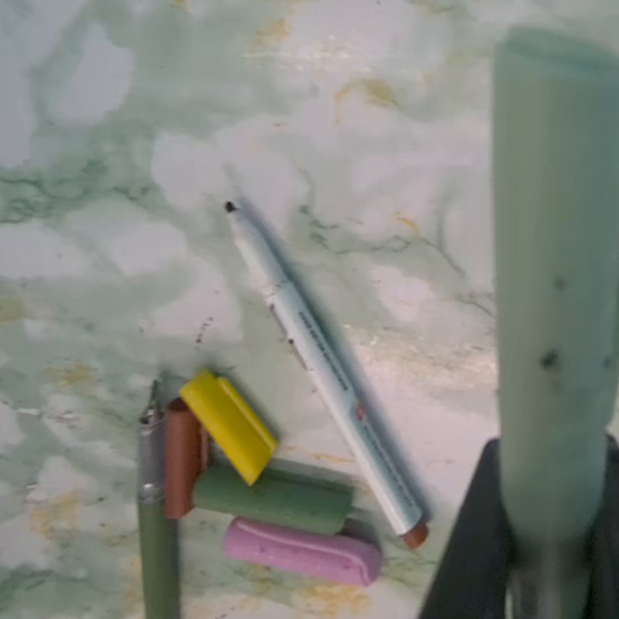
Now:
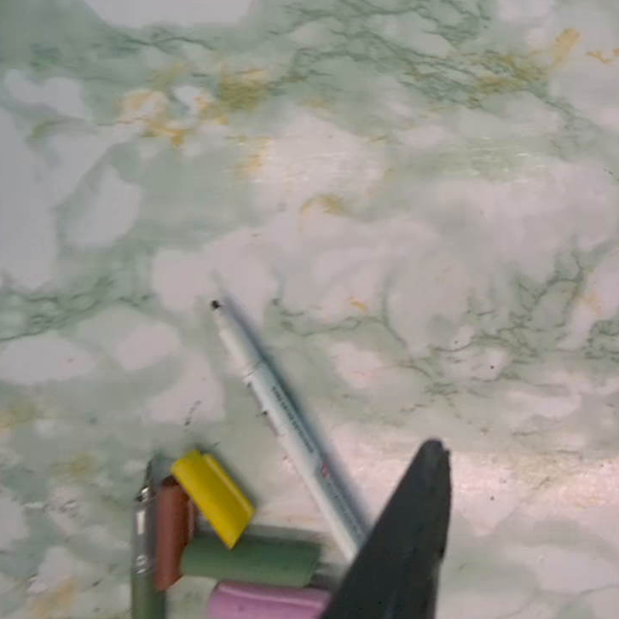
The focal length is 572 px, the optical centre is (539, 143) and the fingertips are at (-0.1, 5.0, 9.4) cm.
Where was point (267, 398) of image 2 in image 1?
[293, 324]
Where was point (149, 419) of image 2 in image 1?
[154, 332]
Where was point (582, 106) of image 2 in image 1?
out of view
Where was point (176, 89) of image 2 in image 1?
out of view
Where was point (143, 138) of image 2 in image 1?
out of view
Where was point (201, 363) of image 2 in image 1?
[213, 274]
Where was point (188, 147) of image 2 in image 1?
[192, 4]
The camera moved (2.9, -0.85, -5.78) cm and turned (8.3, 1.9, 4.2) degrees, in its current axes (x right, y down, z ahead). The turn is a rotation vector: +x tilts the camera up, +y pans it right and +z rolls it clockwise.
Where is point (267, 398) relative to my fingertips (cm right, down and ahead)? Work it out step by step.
Same point in image 1: (293, 324)
Lens distortion: small, but non-square pixels can throw off triangulation
Depth ≈ 23.9 cm
Right of the camera ≈ -11.5 cm
Down from the camera ≈ 10.1 cm
Offset = (right, down, depth) − fingertips = (-11.5, 10.1, 23.9) − (-0.1, 5.0, 9.4) = (-11.4, 5.1, 14.5) cm
Is that point where the fingertips would close? no
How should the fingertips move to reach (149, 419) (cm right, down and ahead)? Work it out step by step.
Same point in image 1: (154, 332)
Lens distortion: small, but non-square pixels can throw off triangulation
Depth ≈ 25.3 cm
Right of the camera ≈ -17.4 cm
Down from the camera ≈ 11.6 cm
Offset = (right, down, depth) − fingertips = (-17.4, 11.6, 25.3) − (-0.1, 5.0, 9.4) = (-17.3, 6.6, 15.9) cm
Is that point where the fingertips would close? no
